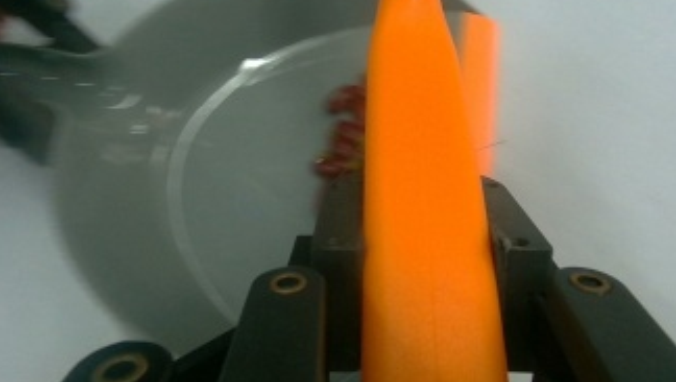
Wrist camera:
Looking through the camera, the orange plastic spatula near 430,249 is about 78 mm away.
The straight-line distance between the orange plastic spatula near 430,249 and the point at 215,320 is 108 mm.
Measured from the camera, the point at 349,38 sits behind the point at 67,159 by 42 mm.
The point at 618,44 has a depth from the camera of 190 mm.
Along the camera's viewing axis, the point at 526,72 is 191 mm out.
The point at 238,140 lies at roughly 200 mm from the camera.
